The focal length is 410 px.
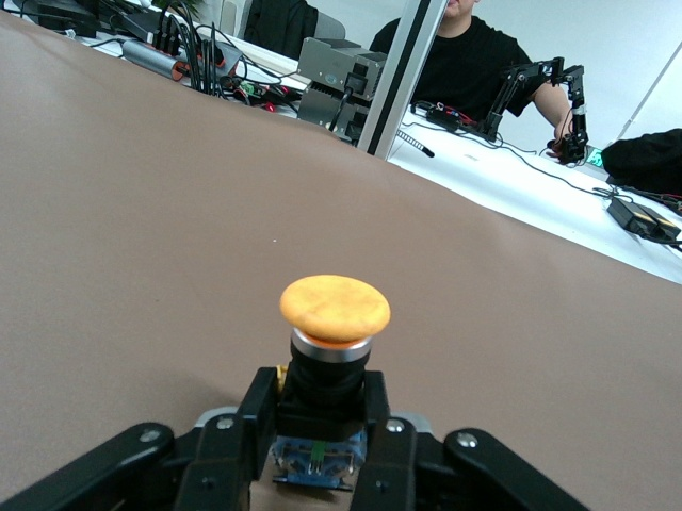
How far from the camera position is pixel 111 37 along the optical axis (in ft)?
2.43

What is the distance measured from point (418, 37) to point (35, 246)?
0.44 metres

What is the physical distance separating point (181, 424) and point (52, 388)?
0.176 ft

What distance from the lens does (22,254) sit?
223 millimetres

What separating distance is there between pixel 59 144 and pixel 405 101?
371mm

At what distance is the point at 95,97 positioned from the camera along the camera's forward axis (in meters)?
0.46

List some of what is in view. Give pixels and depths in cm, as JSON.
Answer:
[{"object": "round orange cap", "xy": [335, 308], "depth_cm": 13.8}]

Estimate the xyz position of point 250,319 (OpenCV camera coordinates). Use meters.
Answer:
(-0.053, 0.034, 0.235)

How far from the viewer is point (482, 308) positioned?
0.33 meters

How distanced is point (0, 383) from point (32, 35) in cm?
63.1

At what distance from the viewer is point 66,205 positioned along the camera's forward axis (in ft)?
0.89

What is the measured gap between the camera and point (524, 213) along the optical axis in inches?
23.76

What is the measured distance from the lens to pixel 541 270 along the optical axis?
1.422 ft

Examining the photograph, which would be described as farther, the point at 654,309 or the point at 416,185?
the point at 416,185

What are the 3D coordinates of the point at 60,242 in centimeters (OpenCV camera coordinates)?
(-16.7, -1.1, 24.0)

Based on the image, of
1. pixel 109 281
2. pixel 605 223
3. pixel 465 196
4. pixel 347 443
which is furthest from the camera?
pixel 605 223

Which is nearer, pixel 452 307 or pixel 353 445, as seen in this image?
pixel 353 445

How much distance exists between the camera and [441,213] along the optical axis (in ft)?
1.58
